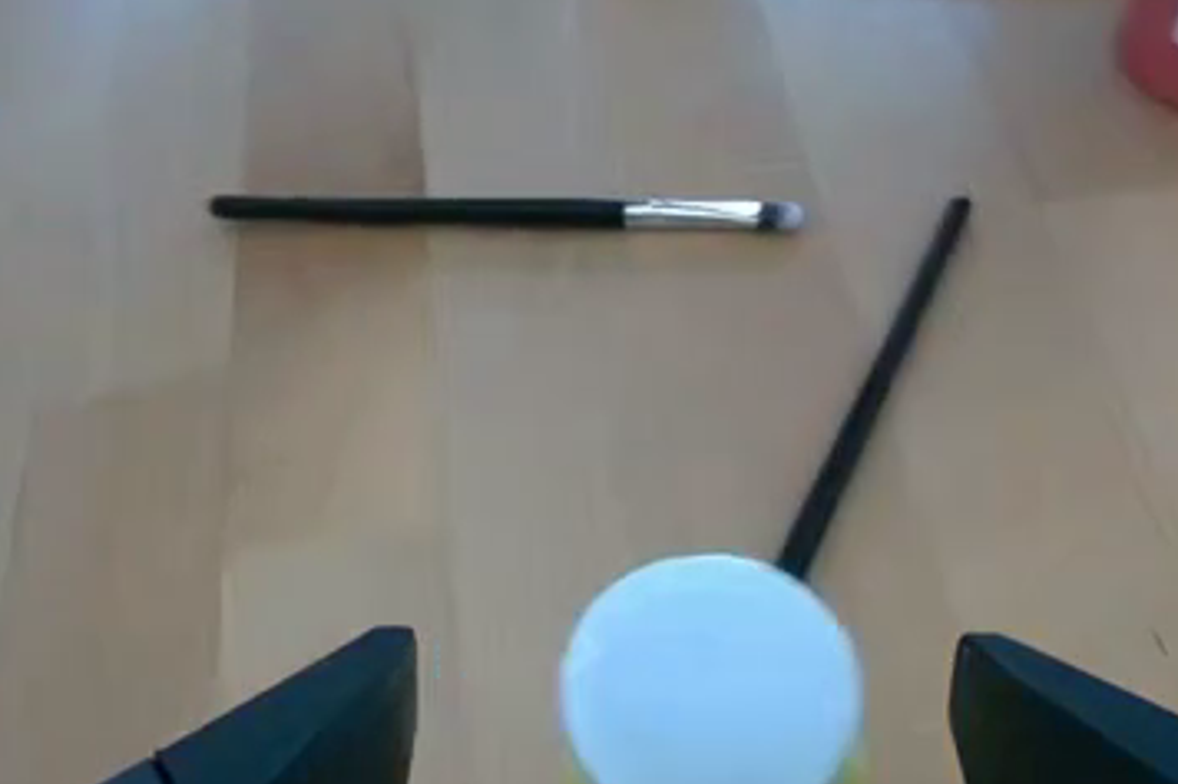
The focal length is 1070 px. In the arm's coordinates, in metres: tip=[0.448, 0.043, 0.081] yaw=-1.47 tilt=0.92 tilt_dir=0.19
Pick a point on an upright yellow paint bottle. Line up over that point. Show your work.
Upright yellow paint bottle: pixel (709, 752)
Spot straight below the gripper: (681, 676)
Offset right in the picture ≈ 0.003 m
Offset up in the picture ≈ -0.012 m
Picture right, in the arm's axes = (cos(yaw), sin(yaw)) = (cos(-1.47), sin(-1.47)) = (0.101, -0.995)
Picture up, in the arm's axes = (-sin(yaw), cos(yaw)) = (0.995, 0.101)
Move = offset right × picture right + offset up × picture up = 0.003 × (0.101, -0.995) + (-0.012) × (0.995, 0.101) = (-0.012, -0.004) m
Goal = tip + move = (0.448, 0.043) + (-0.012, -0.004) = (0.436, 0.039) m
Length of the move = √((-0.012)² + (-0.004)²) = 0.013 m
Lined up before the move (within 0.02 m)? 0.013 < 0.02, so yes
